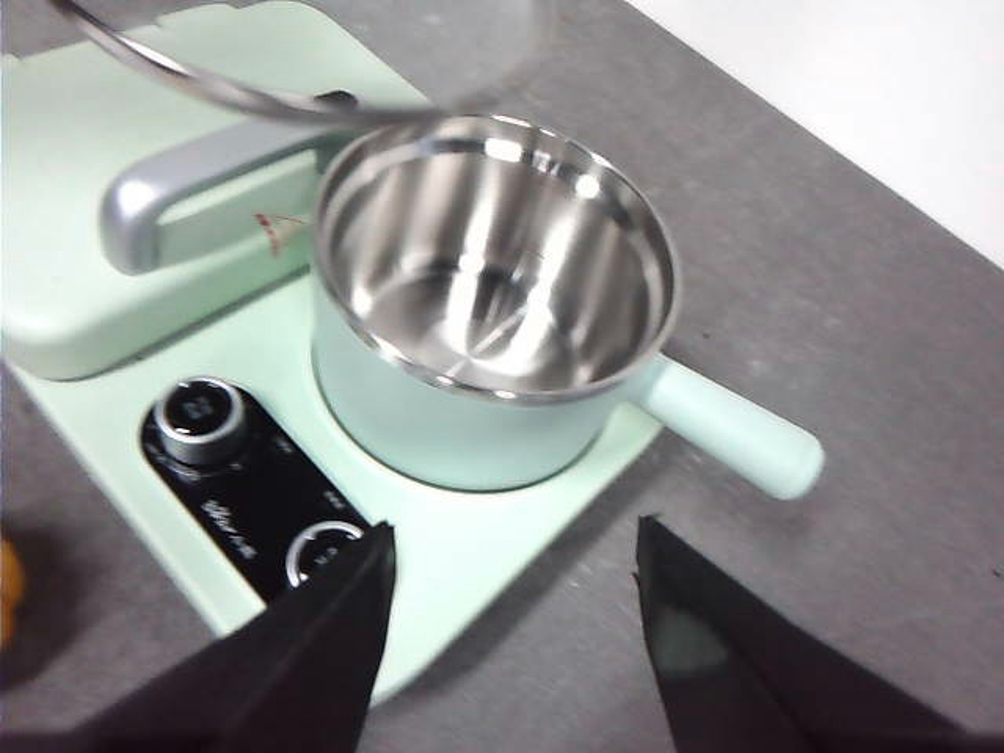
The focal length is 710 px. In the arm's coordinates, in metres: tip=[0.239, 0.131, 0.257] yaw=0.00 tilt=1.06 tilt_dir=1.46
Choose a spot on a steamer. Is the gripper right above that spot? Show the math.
Steamer: pixel (493, 269)
Going straight down, the gripper lands: below the picture
Error right in the picture ≈ 0.015 m
Error up in the picture ≈ 0.221 m
Picture right, in the arm's axes = (cos(yaw), sin(yaw)) = (cos(0.00), sin(0.00)) = (1.000, 0.000)
Picture up, in the arm's axes = (-sin(yaw), cos(yaw)) = (0.000, 1.000)
Move = error right × picture right + error up × picture up = 0.015 × (1.000, 0.000) + 0.221 × (0.000, 1.000) = (0.015, 0.221) m
Goal = tip + move = (0.239, 0.131) + (0.015, 0.221) = (0.254, 0.352) m
Distance to move = √(0.015² + 0.221²) = 0.222 m
Lined up (within 0.02 m)? 0.222 ≥ 0.02, so no
